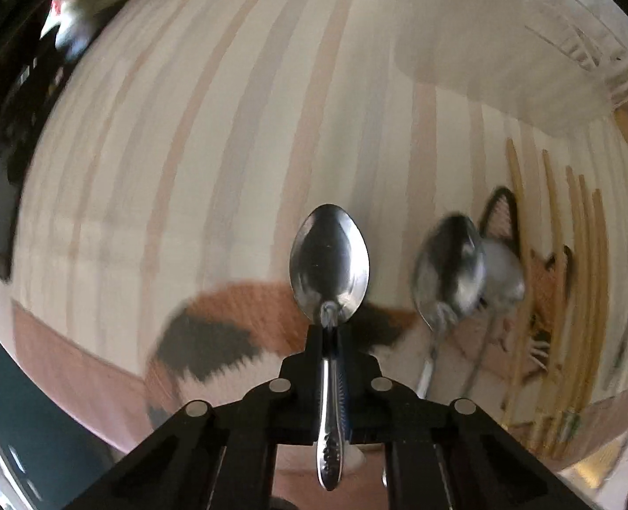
The additional distance from the camera to the point at (449, 238), beyond the point at (446, 408), is 46 mm.
The distance from the camera to the spoon at (329, 263) is 120 mm.
In this image, the depth of the striped tablecloth at (220, 140) is roughly 144 mm.
The z-distance from the camera to the point at (289, 326) is 134 mm.
A straight line from the point at (446, 408) to the striped tablecloth at (220, 140) would be 169 mm long.
The depth at the cat-pattern mat at (545, 280) is 125 mm.
